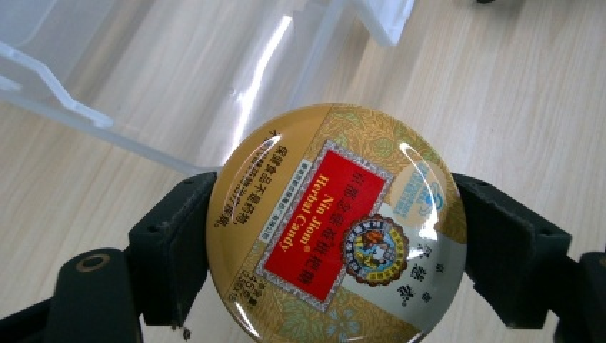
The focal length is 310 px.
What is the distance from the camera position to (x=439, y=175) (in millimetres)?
81

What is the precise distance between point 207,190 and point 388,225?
49 mm

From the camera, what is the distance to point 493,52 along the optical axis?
0.260 m

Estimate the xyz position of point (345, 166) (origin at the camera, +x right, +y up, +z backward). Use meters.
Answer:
(0.011, 0.001, -0.080)

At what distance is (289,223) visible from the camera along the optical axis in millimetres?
78

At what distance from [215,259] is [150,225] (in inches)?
0.74

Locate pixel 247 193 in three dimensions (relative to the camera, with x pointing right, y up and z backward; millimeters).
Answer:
(-14, -6, -80)

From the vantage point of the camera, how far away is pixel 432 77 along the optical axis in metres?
0.256

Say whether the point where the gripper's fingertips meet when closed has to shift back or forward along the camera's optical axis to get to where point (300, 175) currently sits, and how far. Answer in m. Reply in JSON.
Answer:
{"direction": "back", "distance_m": 0.034}

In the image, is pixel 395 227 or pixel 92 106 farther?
pixel 92 106

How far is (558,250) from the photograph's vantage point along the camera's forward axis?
65 mm

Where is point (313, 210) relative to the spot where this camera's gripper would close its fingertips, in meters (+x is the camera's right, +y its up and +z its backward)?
(-0.007, -0.002, 0.035)

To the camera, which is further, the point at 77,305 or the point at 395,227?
the point at 395,227

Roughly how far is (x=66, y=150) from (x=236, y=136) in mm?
138

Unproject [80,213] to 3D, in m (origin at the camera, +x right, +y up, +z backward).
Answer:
(-0.170, -0.032, -0.236)

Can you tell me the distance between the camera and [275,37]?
0.876 feet

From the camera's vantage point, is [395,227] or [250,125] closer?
[395,227]

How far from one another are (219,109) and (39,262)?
0.175 meters

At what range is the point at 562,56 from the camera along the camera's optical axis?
257 millimetres

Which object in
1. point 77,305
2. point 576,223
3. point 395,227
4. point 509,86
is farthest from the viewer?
point 509,86

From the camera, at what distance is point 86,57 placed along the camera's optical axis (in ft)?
0.871

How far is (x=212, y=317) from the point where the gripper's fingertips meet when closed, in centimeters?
15.8

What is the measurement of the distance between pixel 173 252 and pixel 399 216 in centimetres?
5.4

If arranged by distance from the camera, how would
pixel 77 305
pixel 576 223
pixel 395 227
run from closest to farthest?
pixel 77 305 < pixel 395 227 < pixel 576 223

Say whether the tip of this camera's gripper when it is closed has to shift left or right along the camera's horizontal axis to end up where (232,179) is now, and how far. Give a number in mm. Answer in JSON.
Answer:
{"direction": "left", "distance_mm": 28}

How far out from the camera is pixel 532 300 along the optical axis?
69mm

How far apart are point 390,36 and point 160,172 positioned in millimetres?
194
